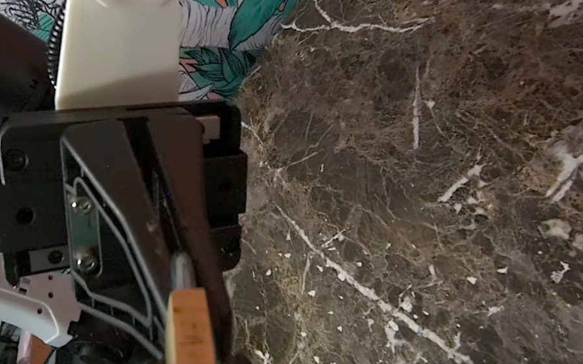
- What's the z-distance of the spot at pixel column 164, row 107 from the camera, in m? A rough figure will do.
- About 0.16 m
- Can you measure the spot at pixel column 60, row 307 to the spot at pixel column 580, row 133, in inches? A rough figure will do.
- About 18 in
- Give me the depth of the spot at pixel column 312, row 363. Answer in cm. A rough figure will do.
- About 41 cm
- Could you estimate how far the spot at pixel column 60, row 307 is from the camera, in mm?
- About 432 mm
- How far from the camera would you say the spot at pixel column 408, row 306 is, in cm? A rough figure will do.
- About 37 cm
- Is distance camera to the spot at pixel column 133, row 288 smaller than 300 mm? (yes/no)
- Yes
